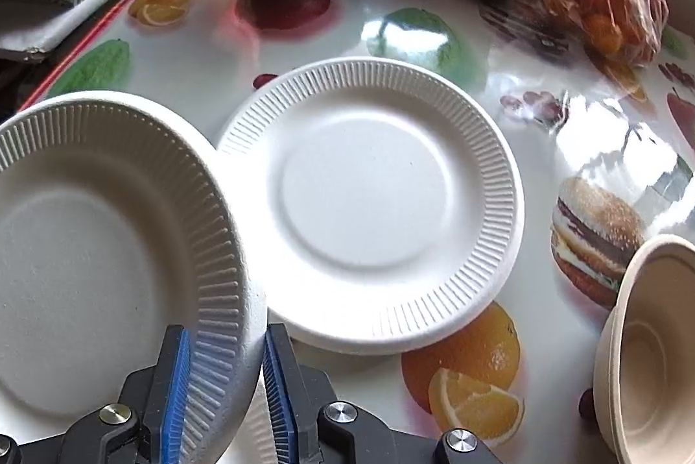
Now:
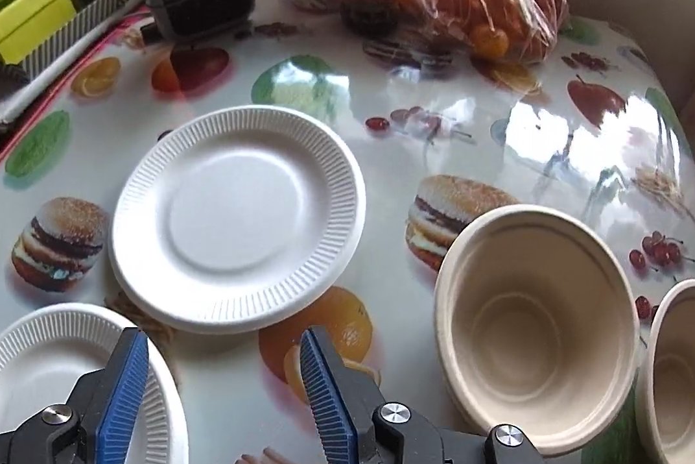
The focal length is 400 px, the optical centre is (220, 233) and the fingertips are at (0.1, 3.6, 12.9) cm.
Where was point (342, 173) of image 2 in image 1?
[497, 161]
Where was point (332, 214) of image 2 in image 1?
[488, 211]
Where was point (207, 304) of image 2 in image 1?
[338, 310]
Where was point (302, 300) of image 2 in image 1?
[461, 318]
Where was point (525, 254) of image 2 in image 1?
[660, 285]
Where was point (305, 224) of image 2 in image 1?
[456, 218]
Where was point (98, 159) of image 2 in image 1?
[174, 99]
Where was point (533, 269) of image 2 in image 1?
[656, 298]
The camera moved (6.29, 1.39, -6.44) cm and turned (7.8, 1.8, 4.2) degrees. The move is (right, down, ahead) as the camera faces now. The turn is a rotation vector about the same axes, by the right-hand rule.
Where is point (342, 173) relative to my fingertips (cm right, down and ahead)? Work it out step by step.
Same point in image 1: (497, 161)
Lens distortion: too large to triangulate
Depth ≈ 25.1 cm
Right of the camera ≈ 8.0 cm
Down from the camera ≈ -3.9 cm
Offset = (right, down, depth) - fingertips = (8.0, -3.9, 25.1) - (0.1, 3.6, 12.9) = (7.9, -7.5, 12.2) cm
Is that point where the fingertips would close? no
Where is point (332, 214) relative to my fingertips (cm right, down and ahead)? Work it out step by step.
Same point in image 1: (488, 211)
Lens distortion: too large to triangulate
Depth ≈ 24.3 cm
Right of the camera ≈ 7.0 cm
Down from the camera ≈ -1.2 cm
Offset = (right, down, depth) - fingertips = (7.0, -1.2, 24.3) - (0.1, 3.6, 12.9) = (6.9, -4.8, 11.4) cm
Is that point where the fingertips would close? no
